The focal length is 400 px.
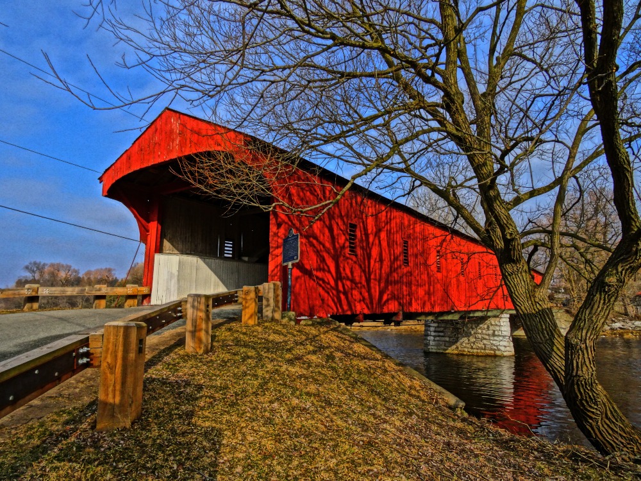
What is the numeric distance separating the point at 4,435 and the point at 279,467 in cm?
203

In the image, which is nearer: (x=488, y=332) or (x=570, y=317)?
(x=488, y=332)

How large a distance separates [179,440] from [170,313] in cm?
216

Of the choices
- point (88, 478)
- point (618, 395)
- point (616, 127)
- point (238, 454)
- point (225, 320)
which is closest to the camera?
point (88, 478)

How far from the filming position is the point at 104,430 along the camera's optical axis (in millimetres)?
3014

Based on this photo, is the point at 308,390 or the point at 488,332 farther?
the point at 488,332

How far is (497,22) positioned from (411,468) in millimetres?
6568

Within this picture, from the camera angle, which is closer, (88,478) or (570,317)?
(88,478)

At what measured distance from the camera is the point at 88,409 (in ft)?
11.1

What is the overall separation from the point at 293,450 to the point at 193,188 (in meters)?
9.32

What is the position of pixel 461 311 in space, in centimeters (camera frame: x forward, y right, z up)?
(1777, 627, -316)

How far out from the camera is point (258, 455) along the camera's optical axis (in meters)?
3.32

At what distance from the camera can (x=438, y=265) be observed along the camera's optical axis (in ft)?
53.6

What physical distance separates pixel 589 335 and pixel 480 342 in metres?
17.6

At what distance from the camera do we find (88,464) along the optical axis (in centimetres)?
266

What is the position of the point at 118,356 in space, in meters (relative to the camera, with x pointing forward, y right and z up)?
(2.98, -1.51, -0.86)

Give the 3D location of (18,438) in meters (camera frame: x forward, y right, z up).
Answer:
(2.86, -2.16, -1.42)

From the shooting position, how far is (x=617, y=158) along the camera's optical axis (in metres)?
4.48

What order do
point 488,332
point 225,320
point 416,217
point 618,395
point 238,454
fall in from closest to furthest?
point 238,454 → point 225,320 → point 618,395 → point 416,217 → point 488,332

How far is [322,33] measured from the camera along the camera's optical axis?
4809mm

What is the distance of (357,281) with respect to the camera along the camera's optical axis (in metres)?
11.6

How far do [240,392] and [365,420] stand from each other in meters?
1.48

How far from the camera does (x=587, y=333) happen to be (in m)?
4.87
